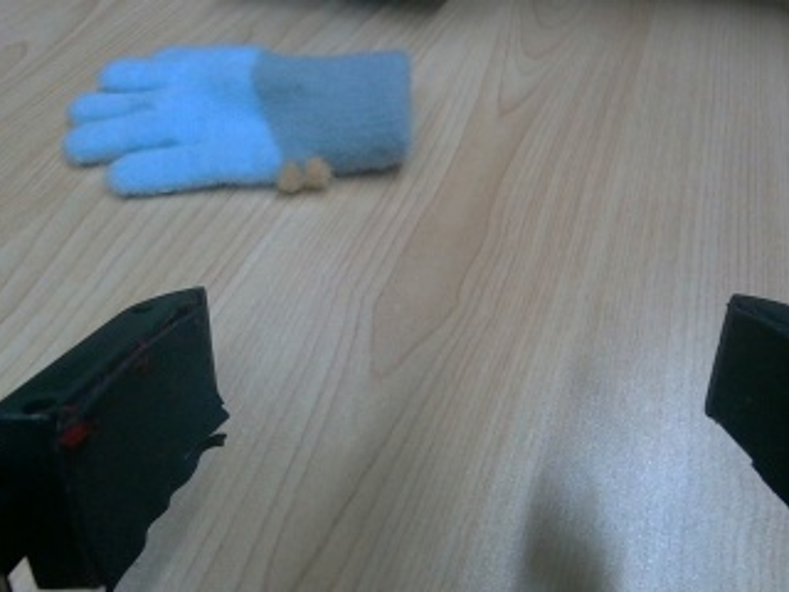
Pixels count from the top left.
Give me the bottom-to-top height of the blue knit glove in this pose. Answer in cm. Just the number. 2.2
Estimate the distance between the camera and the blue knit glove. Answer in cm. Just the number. 19.7
